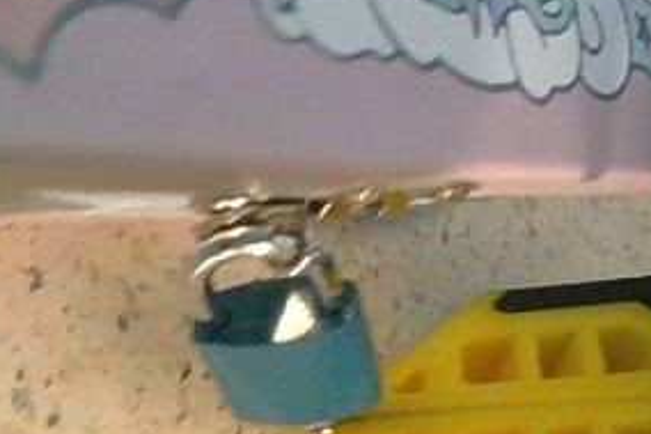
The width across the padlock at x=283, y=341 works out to 24 mm.
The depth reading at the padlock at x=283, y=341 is 123 mm.
